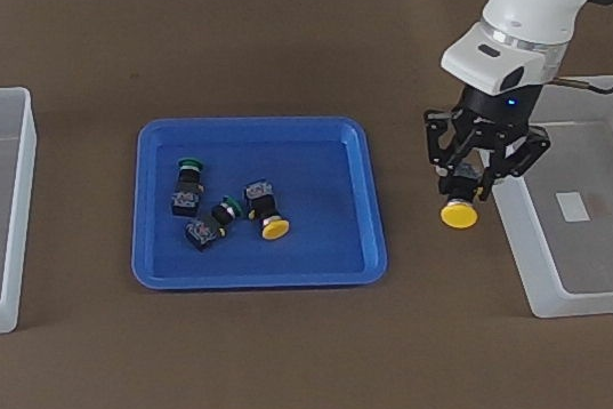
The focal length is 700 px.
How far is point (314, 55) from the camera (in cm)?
116.2
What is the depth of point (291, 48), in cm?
117.0
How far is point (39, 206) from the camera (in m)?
0.982
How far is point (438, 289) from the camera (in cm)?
92.2
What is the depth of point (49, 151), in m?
1.038
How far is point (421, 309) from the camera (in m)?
0.906
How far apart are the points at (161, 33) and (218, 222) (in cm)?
38.2
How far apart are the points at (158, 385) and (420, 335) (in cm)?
33.4
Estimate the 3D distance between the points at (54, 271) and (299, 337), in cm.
33.1
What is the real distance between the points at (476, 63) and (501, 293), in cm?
39.5
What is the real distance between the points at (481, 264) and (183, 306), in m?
0.404
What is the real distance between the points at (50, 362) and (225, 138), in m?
0.391
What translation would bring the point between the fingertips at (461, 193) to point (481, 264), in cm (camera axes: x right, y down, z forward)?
6.3, 10.7, 11.1
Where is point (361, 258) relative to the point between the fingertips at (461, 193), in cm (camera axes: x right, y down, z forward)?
-9.9, 9.8, 10.7
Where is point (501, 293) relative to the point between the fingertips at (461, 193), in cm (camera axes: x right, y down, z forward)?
8.1, 13.9, 8.7
